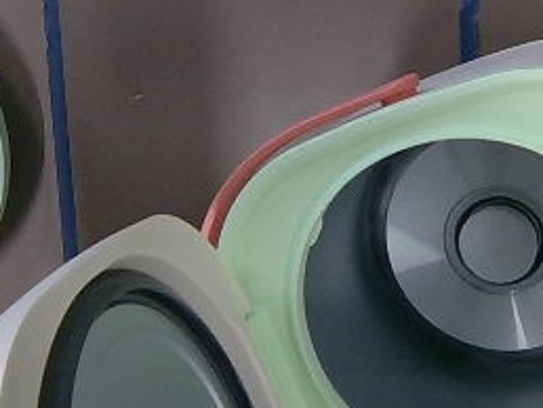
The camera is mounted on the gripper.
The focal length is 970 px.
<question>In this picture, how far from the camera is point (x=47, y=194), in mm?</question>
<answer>~608 millimeters</answer>
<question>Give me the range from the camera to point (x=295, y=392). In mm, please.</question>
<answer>~386 millimeters</answer>
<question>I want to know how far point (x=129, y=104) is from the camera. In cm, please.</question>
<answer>~57.0 centimeters</answer>
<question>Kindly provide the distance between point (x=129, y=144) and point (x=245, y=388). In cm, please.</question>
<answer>~27.3 centimeters</answer>
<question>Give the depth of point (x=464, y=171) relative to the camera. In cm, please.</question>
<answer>~44.3 centimeters</answer>
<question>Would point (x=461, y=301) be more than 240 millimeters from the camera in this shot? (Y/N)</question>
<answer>Y</answer>
